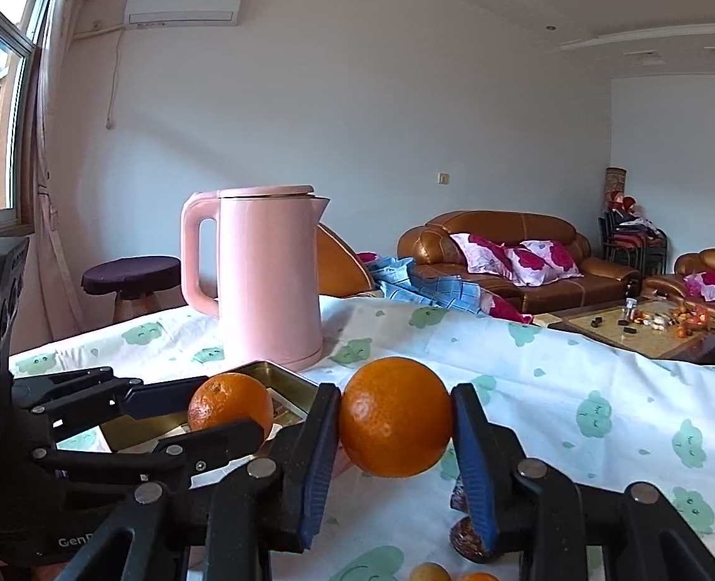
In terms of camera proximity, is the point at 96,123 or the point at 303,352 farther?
the point at 96,123

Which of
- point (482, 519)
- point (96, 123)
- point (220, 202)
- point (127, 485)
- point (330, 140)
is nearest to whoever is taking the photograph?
point (482, 519)

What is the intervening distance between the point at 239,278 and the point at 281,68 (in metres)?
2.426

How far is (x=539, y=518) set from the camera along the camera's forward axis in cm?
5.8

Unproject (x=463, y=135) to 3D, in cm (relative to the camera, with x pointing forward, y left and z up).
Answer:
(296.7, -87.2, 130.6)

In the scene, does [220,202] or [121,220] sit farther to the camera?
[121,220]

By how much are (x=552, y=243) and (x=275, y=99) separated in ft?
8.116

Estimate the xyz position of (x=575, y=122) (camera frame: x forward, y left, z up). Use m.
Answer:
(3.432, -2.341, 1.871)

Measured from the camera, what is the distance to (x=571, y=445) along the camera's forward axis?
31.2 centimetres

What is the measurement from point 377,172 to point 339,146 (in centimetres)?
34.9

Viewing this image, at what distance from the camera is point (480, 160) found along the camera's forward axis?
10.092 feet

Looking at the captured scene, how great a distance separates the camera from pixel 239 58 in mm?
2181

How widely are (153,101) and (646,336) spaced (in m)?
3.090

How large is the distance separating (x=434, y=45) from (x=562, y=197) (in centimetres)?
204.6

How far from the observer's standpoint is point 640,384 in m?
0.340

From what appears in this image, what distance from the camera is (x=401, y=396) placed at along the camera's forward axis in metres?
0.105

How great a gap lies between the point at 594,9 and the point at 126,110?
3.844 m

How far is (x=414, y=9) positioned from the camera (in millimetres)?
2526

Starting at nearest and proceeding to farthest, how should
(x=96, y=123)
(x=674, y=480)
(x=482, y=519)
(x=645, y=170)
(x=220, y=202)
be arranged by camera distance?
(x=482, y=519) < (x=674, y=480) < (x=220, y=202) < (x=96, y=123) < (x=645, y=170)

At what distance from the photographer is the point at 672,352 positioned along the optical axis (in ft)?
3.983

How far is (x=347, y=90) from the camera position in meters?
2.523

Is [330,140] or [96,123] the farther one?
[330,140]

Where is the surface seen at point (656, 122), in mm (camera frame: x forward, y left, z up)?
(3077, -3334, 1958)
